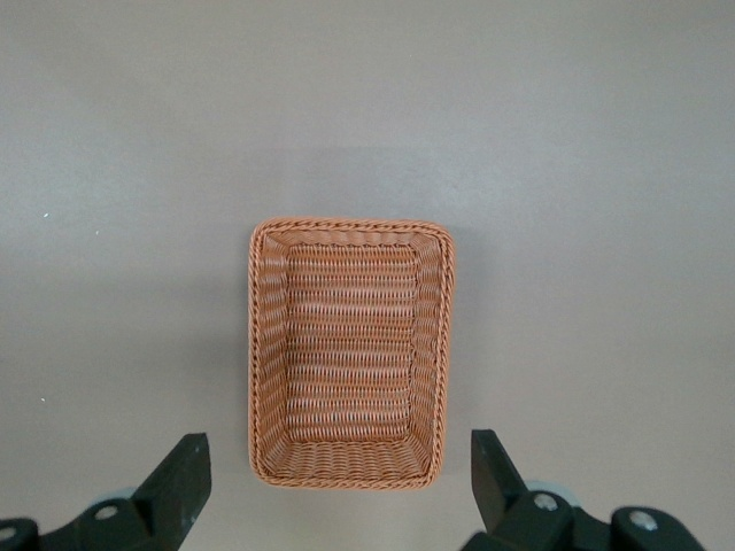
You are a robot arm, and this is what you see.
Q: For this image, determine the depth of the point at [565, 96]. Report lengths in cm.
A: 55.7
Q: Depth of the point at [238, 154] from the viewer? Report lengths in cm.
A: 56.7
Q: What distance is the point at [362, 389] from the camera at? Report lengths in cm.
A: 60.4
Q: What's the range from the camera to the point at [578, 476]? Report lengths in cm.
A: 62.1
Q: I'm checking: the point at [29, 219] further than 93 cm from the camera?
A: no
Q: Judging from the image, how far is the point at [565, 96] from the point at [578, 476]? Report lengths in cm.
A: 51.6
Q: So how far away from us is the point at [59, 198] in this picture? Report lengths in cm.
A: 57.3
